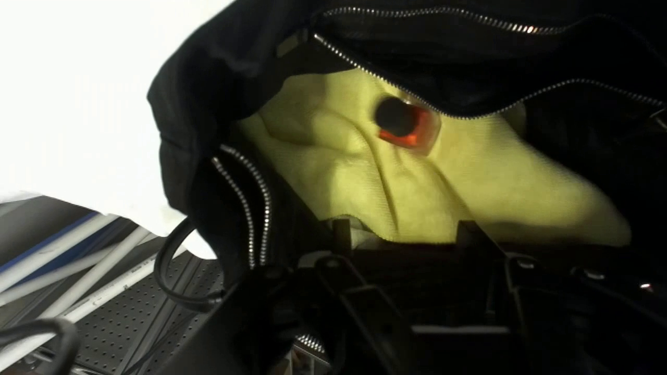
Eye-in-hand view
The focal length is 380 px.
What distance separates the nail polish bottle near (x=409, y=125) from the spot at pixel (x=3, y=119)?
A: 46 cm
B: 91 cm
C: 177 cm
A
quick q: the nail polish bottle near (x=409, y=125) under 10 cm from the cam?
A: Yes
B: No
B
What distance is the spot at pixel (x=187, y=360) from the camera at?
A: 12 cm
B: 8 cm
B
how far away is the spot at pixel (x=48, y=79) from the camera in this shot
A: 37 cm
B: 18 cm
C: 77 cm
A
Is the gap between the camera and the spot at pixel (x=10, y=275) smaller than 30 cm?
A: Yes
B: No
B
